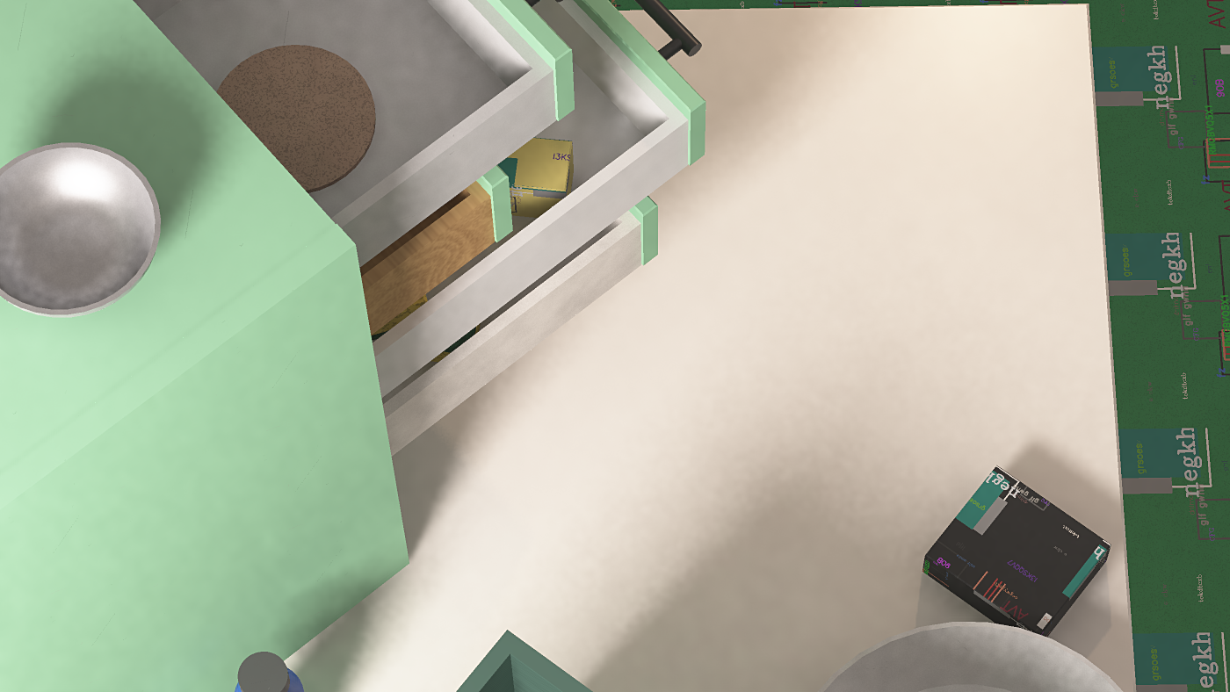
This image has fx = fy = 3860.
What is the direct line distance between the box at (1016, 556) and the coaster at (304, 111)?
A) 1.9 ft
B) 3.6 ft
A) 1.9 ft
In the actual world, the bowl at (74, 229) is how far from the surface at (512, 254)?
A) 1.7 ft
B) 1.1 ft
B) 1.1 ft
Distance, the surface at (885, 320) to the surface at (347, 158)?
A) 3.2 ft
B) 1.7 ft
B) 1.7 ft
